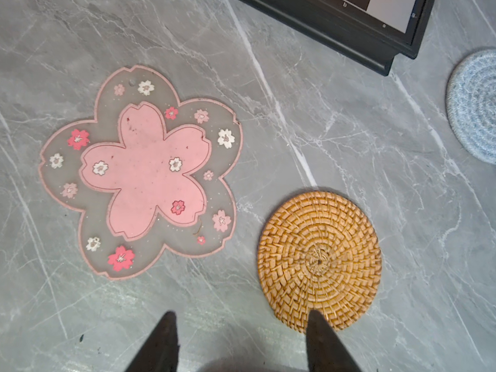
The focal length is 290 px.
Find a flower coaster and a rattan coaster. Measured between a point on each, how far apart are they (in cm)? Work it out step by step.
Flower coaster: at (135, 167), depth ≈ 23.1 cm
Rattan coaster: at (321, 263), depth ≈ 24.3 cm
Difference in the image plane ≈ 16.7 cm
Depth difference = 24.3 − 23.1 = 1.2 cm
Distance = √(difference in the image plane² + depth difference²) = √(16.7² + 1.2²) = 16.7 cm
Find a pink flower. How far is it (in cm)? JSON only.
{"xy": [121, 259], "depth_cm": 22.1}
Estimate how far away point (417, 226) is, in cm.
26.3
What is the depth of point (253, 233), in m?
0.241
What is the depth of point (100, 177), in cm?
22.6
